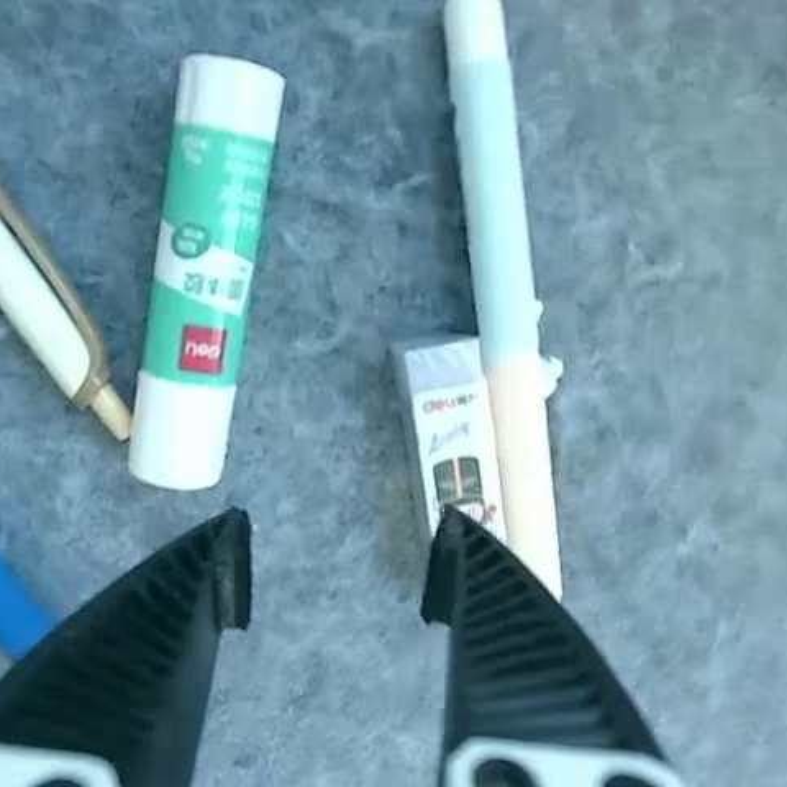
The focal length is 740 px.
will need to grip the green-and-white glue stick, how wide is it
Measure in centimetres.
1.9 centimetres
Can u tell how long the green-and-white glue stick is
Measure in centimetres.
8.1 centimetres
The small white eraser — depth, in centimetres?
15.1 centimetres
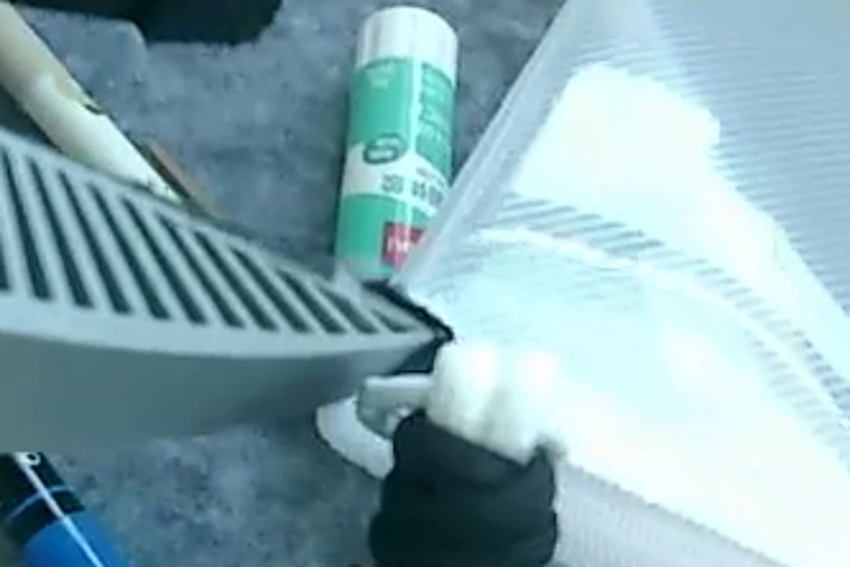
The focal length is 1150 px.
will need to grip the small white bead, how wide is it
Measure in centimetres.
1.2 centimetres
The small white bead — depth, in centimetres?
10.7 centimetres
